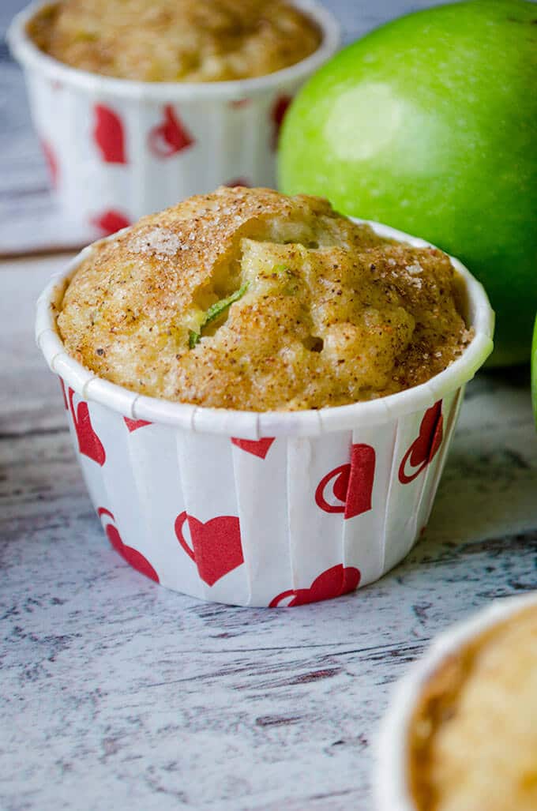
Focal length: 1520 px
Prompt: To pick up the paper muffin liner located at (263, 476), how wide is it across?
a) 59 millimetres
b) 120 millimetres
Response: a

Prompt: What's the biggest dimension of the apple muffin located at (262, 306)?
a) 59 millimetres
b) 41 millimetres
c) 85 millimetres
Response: a

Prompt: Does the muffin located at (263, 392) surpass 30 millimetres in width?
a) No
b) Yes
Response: b

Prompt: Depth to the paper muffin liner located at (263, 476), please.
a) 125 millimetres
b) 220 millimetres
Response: b

